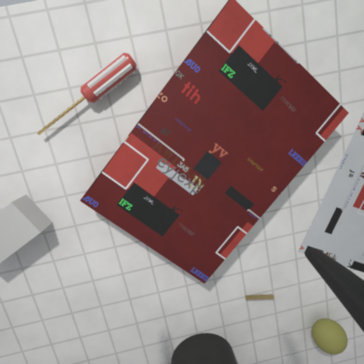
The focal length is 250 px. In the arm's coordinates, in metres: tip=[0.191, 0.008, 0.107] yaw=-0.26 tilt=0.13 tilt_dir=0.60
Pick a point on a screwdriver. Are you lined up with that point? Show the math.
Screwdriver: pixel (102, 83)
Going straight down, the gripper lands at: (153, 171)
Gap right in the picture ≈ -0.048 m
Gap up in the picture ≈ 0.082 m
Picture right, in the arm's axes = (cos(yaw), sin(yaw)) = (cos(-0.26), sin(-0.26)) = (0.966, -0.257)
Picture up, in the arm's axes = (-sin(yaw), cos(yaw)) = (0.257, 0.966)
Move = gap right · picture right + gap up · picture up = -0.048 · (0.966, -0.257) + 0.082 · (0.257, 0.966) = (-0.025, 0.092) m
Target = tip + move = (0.191, 0.008) + (-0.025, 0.092) = (0.166, 0.100) m
Length of the move = √((-0.025)² + 0.092²) = 0.095 m
Lined up (within 0.02 m)? 0.095 ≥ 0.02, so no
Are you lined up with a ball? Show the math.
Ball: pixel (329, 336)
Going straight down, the gripper lands at: (153, 171)
Gap right in the picture ≈ 0.211 m
Gap up in the picture ≈ -0.205 m
Picture right, in the arm's axes = (cos(yaw), sin(yaw)) = (cos(-0.26), sin(-0.26)) = (0.966, -0.257)
Picture up, in the arm's axes = (-sin(yaw), cos(yaw)) = (0.257, 0.966)
Move = gap right · picture right + gap up · picture up = 0.211 · (0.966, -0.257) + (-0.205) · (0.257, 0.966) = (0.151, -0.252) m
Target = tip + move = (0.191, 0.008) + (0.151, -0.252) = (0.342, -0.244) m
Length of the move = √(0.151² + (-0.252)²) = 0.294 m
Lined up (within 0.02 m)? 0.294 ≥ 0.02, so no
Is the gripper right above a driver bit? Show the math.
Driver bit: pixel (259, 297)
Going straight down, the gripper lands at: (153, 171)
Gap right in the picture ≈ 0.130 m
Gap up in the picture ≈ -0.166 m
Picture right, in the arm's axes = (cos(yaw), sin(yaw)) = (cos(-0.26), sin(-0.26)) = (0.966, -0.257)
Picture up, in the arm's axes = (-sin(yaw), cos(yaw)) = (0.257, 0.966)
Move = gap right · picture right + gap up · picture up = 0.130 · (0.966, -0.257) + (-0.166) · (0.257, 0.966) = (0.083, -0.194) m
Target = tip + move = (0.191, 0.008) + (0.083, -0.194) = (0.274, -0.186) m
Length of the move = √(0.083² + (-0.194)²) = 0.211 m
Lined up (within 0.02 m)? 0.211 ≥ 0.02, so no
